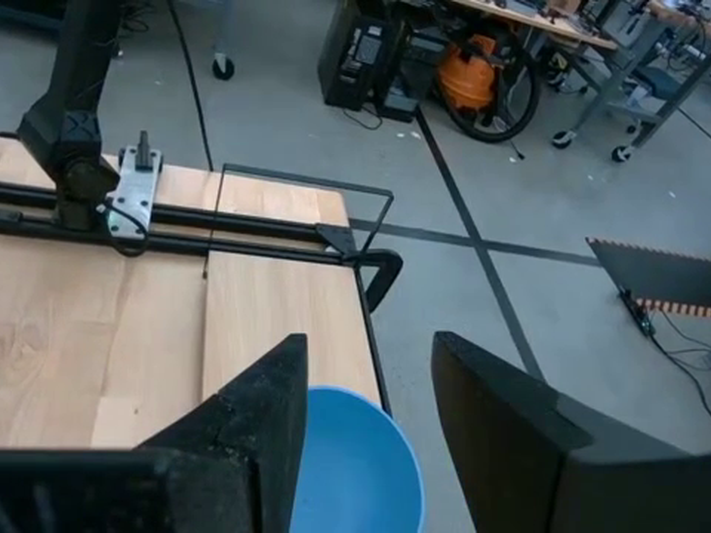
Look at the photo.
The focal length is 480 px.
> How much further along its pointing direction must the tool tip go to reach the level of the blue bowl seen at 357,444?
0.234 meters
> Which direction, up or down in its own view, must the hand go to point right at the blue bowl seen at 357,444?
down
